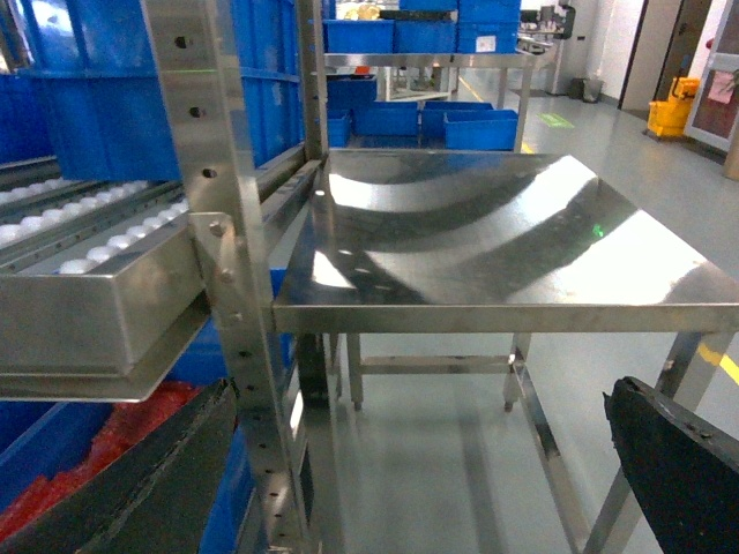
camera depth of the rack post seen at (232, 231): 402 millimetres
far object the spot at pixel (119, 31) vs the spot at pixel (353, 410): the spot at pixel (353, 410)
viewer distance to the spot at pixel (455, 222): 720 millimetres
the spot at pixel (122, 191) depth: 689 millimetres
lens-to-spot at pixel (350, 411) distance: 1506 millimetres
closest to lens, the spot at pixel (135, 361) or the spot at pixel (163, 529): the spot at pixel (163, 529)
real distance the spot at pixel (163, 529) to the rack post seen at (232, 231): 353 millimetres
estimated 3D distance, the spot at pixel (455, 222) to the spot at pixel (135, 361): 515 millimetres
